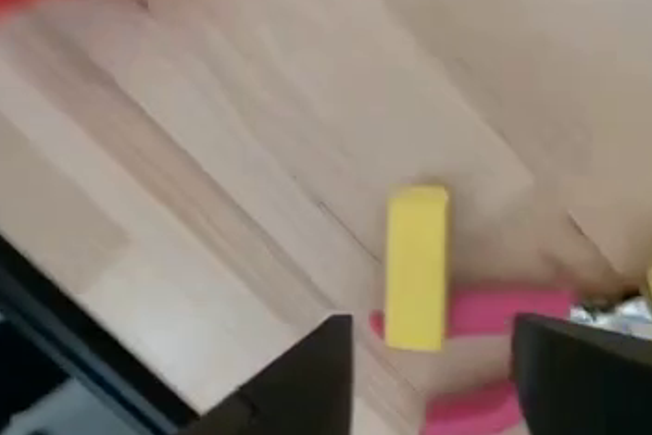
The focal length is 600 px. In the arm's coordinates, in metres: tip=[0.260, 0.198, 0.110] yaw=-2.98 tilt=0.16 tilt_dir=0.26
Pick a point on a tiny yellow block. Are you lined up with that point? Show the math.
Tiny yellow block: at (415, 243)
Where the gripper would land: (465, 173)
Offset right in the picture ≈ -0.015 m
Offset up in the picture ≈ -0.019 m
Picture right, in the arm's axes = (cos(yaw), sin(yaw)) = (cos(-2.98), sin(-2.98)) = (-0.987, -0.161)
Picture up, in the arm's axes = (-sin(yaw), cos(yaw)) = (0.161, -0.987)
Move = offset right · picture right + offset up · picture up = -0.015 · (-0.987, -0.161) + (-0.019) · (0.161, -0.987) = (0.012, 0.021) m
Goal = tip + move = (0.260, 0.198) + (0.012, 0.021) = (0.272, 0.219) m
Length of the move = √(0.012² + 0.021²) = 0.024 m
Lined up (within 0.02 m)? 0.024 ≥ 0.02, so no
